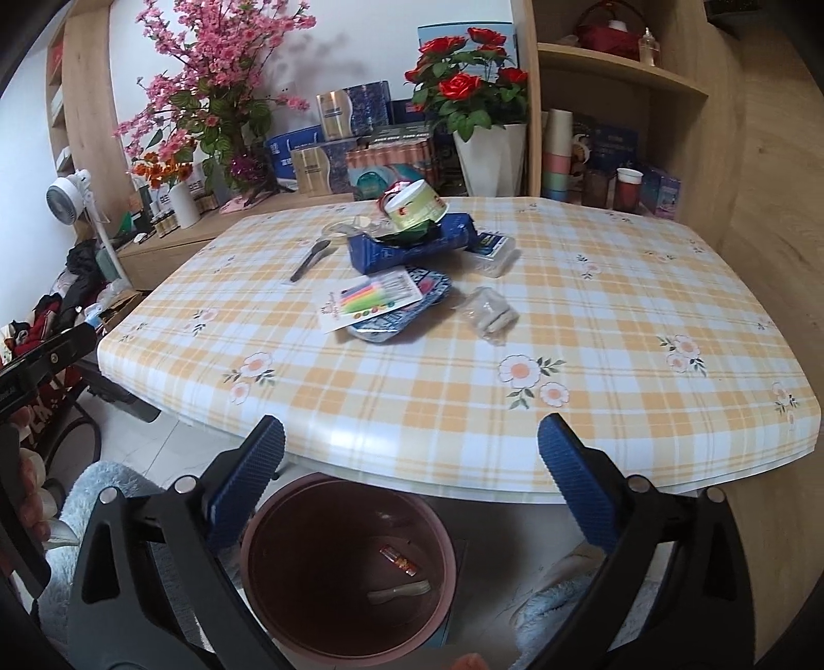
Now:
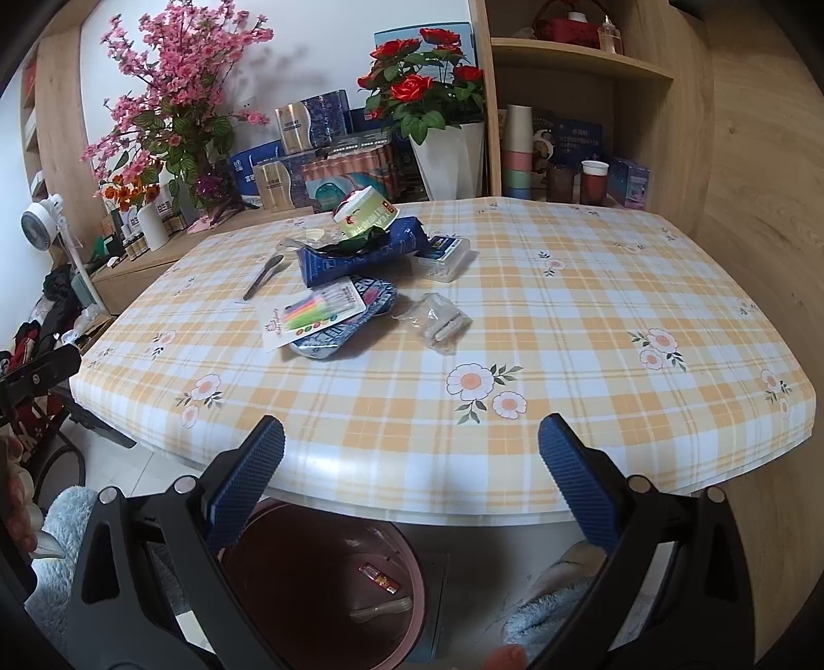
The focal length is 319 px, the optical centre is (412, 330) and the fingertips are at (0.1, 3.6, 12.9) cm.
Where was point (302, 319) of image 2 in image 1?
[359, 304]
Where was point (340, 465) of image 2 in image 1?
[399, 443]
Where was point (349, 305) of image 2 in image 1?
[405, 293]
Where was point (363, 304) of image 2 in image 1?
[419, 293]
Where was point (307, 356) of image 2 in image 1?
[364, 339]
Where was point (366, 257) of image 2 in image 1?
[423, 248]
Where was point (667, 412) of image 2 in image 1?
[689, 411]
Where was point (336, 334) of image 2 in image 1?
[395, 320]
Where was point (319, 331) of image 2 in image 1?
[377, 316]
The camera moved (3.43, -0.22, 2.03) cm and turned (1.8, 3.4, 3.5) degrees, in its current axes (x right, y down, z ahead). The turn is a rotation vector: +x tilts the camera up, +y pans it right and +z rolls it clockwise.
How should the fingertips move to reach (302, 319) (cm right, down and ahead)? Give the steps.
Same point in image 1: (359, 304)
Lens distortion: too large to triangulate
Estimated depth ~ 30.5 cm
Right of the camera ~ -11.1 cm
Down from the camera ~ -1.1 cm
From the fingertips = (right, down, depth) - fingertips = (-11.1, -1.1, 30.5) - (0.1, 3.6, 12.9) = (-11.2, -4.7, 17.6) cm
Between the fingers? no
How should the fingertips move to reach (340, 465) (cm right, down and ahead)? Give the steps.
Same point in image 1: (399, 443)
Lens distortion: too large to triangulate
Estimated depth ~ 21.2 cm
Right of the camera ~ -5.3 cm
Down from the camera ~ 9.8 cm
From the fingertips = (right, down, depth) - fingertips = (-5.3, 9.8, 21.2) - (0.1, 3.6, 12.9) = (-5.4, 6.2, 8.3) cm
Between the fingers? no
